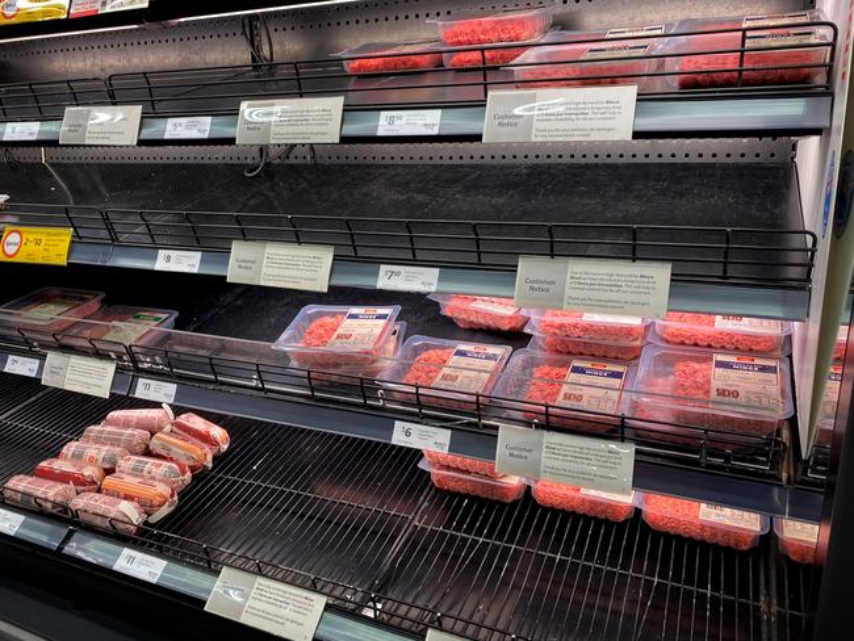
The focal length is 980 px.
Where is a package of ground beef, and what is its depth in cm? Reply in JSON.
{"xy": [756, 55], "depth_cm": 119.7}
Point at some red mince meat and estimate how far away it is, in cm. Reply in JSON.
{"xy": [714, 335], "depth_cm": 152.3}
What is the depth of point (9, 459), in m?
1.97
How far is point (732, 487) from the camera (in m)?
1.26
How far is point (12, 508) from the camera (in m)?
1.83
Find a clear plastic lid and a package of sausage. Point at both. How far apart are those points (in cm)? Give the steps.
Clear plastic lid: at (715, 384), depth ≈ 141.2 cm
Package of sausage: at (157, 470), depth ≈ 176.3 cm
Difference in the image plane ≈ 92.2 cm
Depth difference = 176.3 - 141.2 = 35.1 cm
Straight-line distance = √(difference in the image plane² + depth difference²) = √(92.2² + 35.1²) = 98.7 cm
